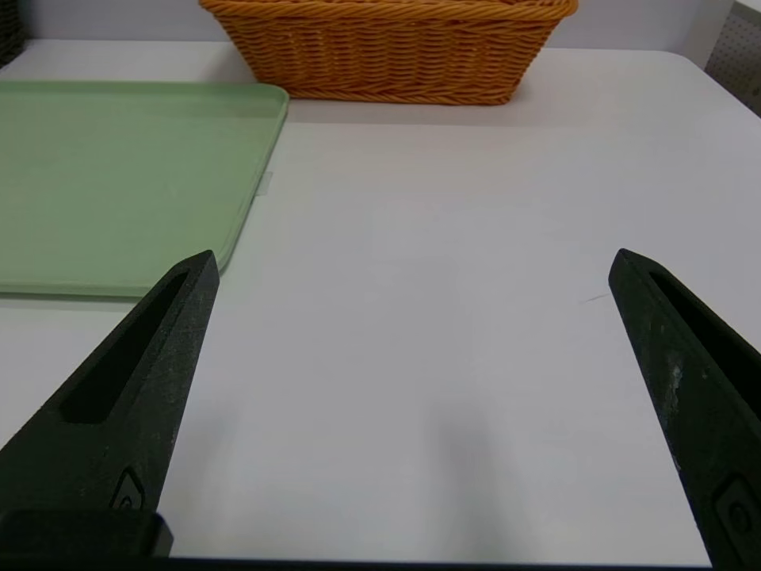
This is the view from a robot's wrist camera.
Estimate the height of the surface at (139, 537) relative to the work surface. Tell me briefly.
It's 12.4 cm up.
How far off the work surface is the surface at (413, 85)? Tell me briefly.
Its height is 1.7 cm.
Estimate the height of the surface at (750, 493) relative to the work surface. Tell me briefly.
It's 11.3 cm up.
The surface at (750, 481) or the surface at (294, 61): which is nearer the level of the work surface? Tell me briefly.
The surface at (294, 61) is lower.
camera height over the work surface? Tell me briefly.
It's 18.1 cm up.
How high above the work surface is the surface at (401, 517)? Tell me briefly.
It's 0.0 cm up.
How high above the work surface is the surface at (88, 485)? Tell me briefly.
It's 12.1 cm up.
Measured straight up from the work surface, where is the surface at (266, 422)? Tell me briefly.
It's 0.0 cm up.
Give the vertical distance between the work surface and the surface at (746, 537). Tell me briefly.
Its height is 10.7 cm.
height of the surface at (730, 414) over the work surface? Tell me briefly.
Its height is 11.7 cm.
